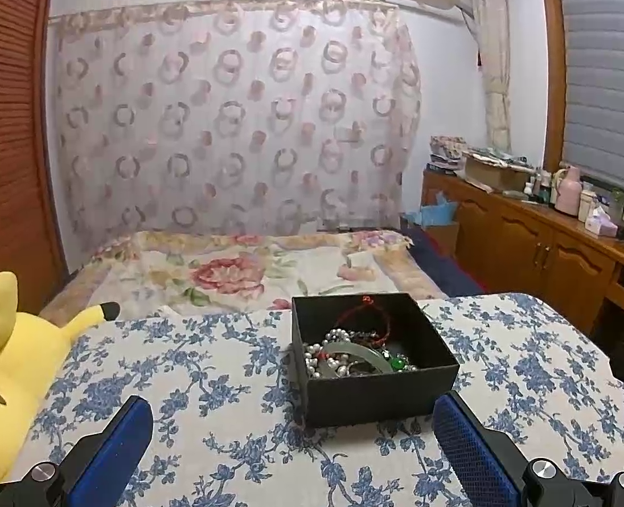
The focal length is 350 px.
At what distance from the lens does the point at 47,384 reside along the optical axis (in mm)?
431

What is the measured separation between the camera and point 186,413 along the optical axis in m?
0.27

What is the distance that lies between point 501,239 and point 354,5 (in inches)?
65.79

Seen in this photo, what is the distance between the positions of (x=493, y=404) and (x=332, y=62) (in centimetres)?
213.3

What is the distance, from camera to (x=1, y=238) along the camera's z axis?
713 millimetres

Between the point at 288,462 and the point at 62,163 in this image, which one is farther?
the point at 62,163

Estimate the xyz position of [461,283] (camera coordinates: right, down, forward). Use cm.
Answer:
(53.8, 9.7, 117.8)

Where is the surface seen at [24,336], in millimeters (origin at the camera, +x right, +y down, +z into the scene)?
(-496, 126, 441)

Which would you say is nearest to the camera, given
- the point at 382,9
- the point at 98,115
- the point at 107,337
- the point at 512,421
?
the point at 512,421

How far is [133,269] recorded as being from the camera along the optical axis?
111.4 centimetres

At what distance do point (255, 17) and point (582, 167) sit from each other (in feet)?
6.74

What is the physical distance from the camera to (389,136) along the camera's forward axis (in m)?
2.17

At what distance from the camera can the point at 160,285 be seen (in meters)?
1.07

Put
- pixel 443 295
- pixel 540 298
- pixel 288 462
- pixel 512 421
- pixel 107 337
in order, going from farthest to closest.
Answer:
pixel 540 298 > pixel 443 295 > pixel 107 337 > pixel 512 421 > pixel 288 462

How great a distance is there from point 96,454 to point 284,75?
2.18 meters

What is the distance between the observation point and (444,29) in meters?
1.99

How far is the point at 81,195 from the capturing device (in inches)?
72.58

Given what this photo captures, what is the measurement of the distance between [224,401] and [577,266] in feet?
4.86

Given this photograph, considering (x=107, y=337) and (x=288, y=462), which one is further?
(x=107, y=337)

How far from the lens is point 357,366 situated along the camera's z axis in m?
0.32

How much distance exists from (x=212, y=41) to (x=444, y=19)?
1.57 metres

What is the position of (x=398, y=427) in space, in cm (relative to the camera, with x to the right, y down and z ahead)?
(7.6, 14.6, 26.6)

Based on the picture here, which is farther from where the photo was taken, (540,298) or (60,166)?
(60,166)
